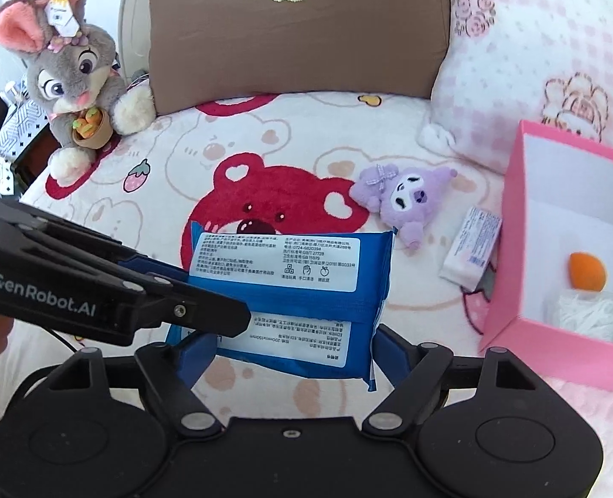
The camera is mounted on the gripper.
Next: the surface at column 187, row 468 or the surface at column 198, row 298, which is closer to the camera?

The surface at column 187, row 468.

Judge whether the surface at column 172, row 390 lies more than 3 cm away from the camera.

Yes.

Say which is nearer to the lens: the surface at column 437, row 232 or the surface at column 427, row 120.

The surface at column 437, row 232.

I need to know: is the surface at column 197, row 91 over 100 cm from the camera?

No.

